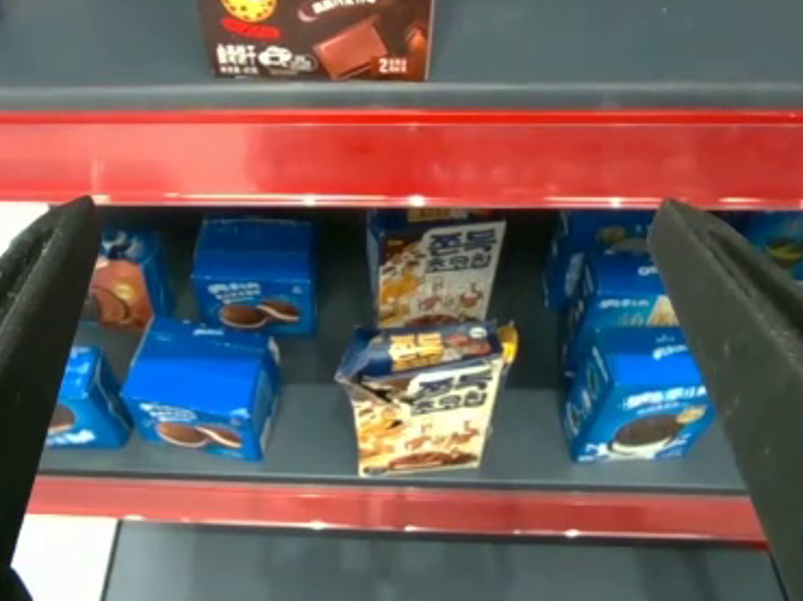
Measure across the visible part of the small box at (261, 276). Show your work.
Physical size ≈ 10.1 cm
Opposite edges: (194, 276), (313, 276)
Size in the image = 313 - 194 = 119 px
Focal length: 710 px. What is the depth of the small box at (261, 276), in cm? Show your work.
Distance from the camera = focal length · physical size / size in the image = 710 · 10.1 / 119 = 60.3 cm
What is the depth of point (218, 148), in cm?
24.2
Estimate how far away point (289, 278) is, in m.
0.60
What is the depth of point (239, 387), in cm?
52.9
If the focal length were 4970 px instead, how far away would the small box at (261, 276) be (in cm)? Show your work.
Distance from the camera = focal length · physical size / size in the image = 4970 · 10.1 / 119 = 421.8 cm
